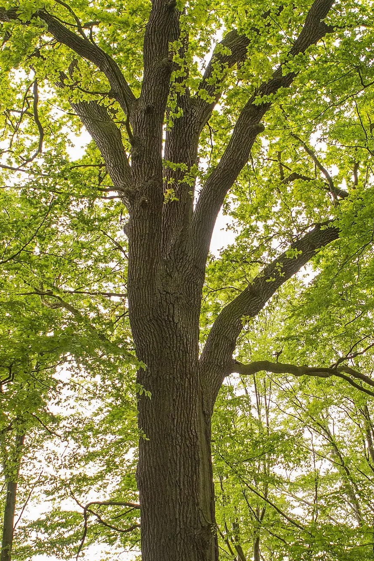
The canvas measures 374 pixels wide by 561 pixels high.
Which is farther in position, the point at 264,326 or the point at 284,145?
the point at 264,326

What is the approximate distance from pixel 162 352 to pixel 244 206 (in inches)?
127

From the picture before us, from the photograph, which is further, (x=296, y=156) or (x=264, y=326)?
(x=264, y=326)

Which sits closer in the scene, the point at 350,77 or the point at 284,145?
the point at 350,77

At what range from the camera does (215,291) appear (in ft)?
28.4

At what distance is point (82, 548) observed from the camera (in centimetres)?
723

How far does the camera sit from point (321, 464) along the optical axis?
42.4ft

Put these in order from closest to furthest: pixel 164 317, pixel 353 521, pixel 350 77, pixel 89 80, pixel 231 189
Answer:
pixel 350 77 < pixel 164 317 < pixel 89 80 < pixel 231 189 < pixel 353 521

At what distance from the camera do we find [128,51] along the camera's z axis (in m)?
7.81

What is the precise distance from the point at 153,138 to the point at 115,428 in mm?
3485

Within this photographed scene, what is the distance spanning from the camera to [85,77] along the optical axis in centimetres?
716

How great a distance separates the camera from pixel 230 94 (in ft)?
23.0

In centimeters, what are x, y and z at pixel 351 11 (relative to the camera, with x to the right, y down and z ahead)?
(130, -210, 546)

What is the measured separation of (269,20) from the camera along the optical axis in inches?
262

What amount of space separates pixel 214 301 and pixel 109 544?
4260 millimetres

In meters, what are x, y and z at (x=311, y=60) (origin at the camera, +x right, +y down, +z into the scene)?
(0.99, -1.72, 5.45)

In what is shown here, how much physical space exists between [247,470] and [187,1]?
652 centimetres

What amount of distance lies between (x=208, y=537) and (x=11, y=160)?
4.87 metres

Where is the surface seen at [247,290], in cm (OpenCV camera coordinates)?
(62, 12, 684)

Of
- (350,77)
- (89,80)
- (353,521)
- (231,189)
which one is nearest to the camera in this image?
(350,77)

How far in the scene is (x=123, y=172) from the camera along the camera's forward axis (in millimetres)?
6835

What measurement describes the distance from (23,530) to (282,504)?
5.05 m

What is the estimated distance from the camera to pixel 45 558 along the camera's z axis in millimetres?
9057
